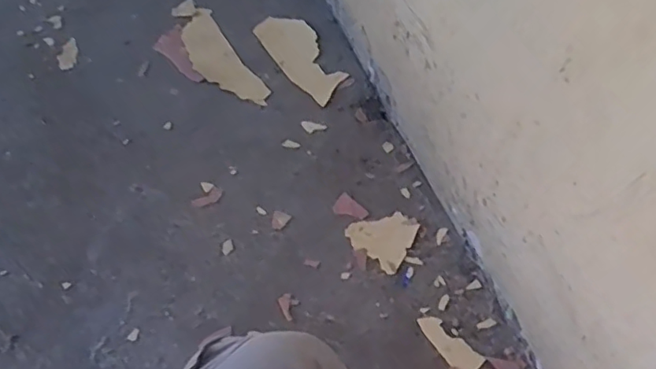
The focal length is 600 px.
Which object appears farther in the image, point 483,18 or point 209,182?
point 209,182

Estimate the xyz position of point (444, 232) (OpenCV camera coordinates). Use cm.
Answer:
(15.0, 6.2, 77.0)

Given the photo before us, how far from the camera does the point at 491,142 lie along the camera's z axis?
0.61 m

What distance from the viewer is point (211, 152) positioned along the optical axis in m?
0.87

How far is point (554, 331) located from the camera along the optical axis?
0.60 m

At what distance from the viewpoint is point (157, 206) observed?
0.82 m

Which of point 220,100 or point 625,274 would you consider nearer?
point 625,274

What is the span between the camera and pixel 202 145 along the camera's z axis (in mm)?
881

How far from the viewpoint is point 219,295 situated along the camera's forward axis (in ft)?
2.42

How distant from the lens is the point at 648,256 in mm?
428

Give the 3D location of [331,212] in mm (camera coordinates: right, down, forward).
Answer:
(5, 36, 789)

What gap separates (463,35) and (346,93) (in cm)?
33.2

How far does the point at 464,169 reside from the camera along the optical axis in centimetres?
70.0

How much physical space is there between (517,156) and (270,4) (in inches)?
25.02

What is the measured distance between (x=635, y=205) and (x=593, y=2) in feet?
0.48

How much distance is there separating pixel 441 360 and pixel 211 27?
0.62 m

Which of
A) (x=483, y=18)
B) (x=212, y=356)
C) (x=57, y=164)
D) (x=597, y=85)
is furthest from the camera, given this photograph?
(x=57, y=164)

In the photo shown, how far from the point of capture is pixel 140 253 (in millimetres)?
766

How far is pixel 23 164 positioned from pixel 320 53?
45.7cm

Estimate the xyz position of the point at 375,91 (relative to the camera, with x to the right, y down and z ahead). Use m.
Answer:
(0.070, -0.138, 0.893)

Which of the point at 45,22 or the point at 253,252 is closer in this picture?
the point at 253,252

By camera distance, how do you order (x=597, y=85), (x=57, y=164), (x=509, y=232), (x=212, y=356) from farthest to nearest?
(x=57, y=164) → (x=509, y=232) → (x=212, y=356) → (x=597, y=85)

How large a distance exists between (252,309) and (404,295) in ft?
0.61
